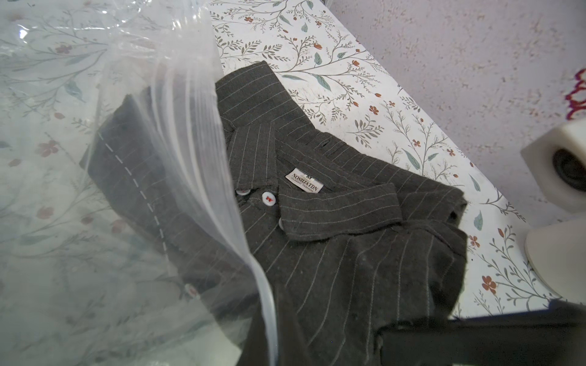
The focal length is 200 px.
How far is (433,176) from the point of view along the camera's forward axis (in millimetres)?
289

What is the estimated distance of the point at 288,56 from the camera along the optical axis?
326mm

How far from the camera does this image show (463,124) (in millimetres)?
379

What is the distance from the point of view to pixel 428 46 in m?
0.378

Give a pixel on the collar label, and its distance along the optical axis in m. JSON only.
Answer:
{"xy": [304, 183], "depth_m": 0.211}

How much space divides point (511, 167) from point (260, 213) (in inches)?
17.69

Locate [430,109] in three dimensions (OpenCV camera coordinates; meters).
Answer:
(0.307, -0.136, 0.413)

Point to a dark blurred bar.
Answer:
(476,342)

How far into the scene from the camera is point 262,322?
6.8cm

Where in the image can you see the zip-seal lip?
[215,158]

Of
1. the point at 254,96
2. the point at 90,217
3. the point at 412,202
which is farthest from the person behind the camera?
the point at 254,96

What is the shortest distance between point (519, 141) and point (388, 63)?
0.862ft

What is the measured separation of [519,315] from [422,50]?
43.0 cm

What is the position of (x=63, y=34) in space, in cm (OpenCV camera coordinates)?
(-25.1, -16.1, 23.9)

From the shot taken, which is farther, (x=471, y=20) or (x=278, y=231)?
(x=471, y=20)

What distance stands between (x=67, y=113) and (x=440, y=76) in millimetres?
553

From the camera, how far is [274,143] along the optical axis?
0.700ft

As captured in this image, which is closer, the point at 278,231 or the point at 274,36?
the point at 278,231

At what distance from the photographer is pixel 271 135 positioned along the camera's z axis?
21.9 cm

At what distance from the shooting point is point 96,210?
171 millimetres
